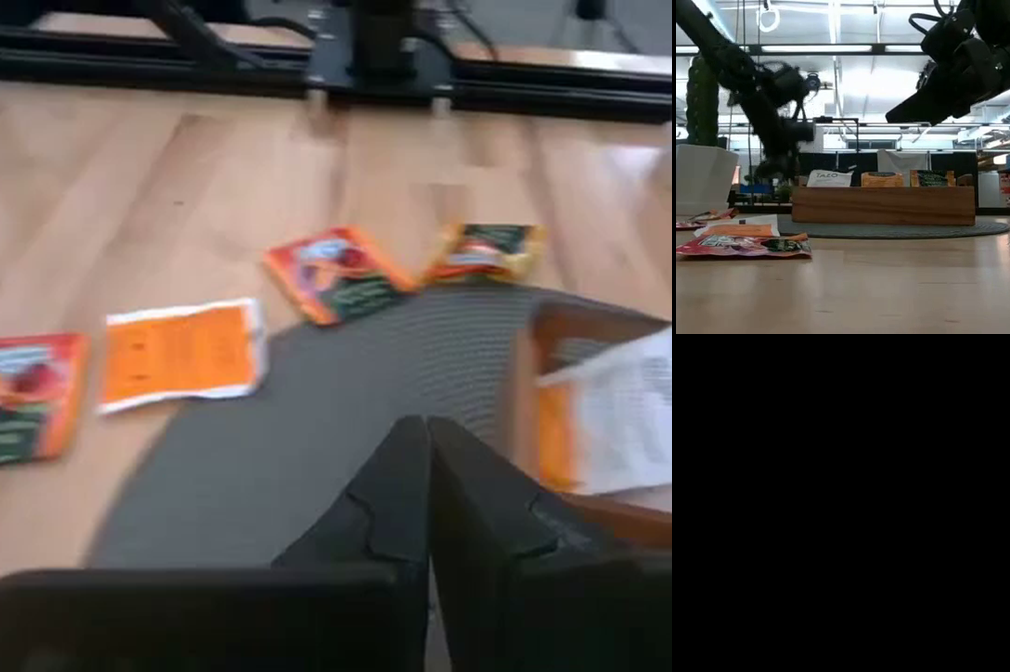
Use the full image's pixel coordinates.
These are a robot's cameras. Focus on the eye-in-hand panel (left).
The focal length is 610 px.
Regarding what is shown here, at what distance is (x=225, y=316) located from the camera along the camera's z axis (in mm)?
319

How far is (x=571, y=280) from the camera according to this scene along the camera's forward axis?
357 mm

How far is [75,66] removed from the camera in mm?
530

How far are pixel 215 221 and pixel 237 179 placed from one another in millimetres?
53

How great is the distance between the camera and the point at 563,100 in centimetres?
52.2

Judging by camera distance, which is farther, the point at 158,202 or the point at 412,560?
the point at 158,202

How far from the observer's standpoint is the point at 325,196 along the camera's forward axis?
1.373 ft

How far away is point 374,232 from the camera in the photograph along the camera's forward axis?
38.8 centimetres

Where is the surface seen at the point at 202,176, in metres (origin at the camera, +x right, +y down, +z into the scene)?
(-0.093, -0.112, 0.433)

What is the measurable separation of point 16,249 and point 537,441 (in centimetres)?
31.5

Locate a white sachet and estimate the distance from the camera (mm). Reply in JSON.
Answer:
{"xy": [655, 400], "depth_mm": 215}

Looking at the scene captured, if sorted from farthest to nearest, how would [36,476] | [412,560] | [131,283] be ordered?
[131,283] > [36,476] > [412,560]

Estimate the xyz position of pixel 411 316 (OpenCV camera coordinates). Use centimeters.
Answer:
(4.2, -1.1, 32.9)

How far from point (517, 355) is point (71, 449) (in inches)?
7.59

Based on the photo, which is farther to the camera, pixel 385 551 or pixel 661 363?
pixel 661 363

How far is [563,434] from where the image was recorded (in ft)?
0.746

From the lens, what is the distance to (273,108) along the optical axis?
1.702 feet

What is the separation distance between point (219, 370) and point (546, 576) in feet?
0.817
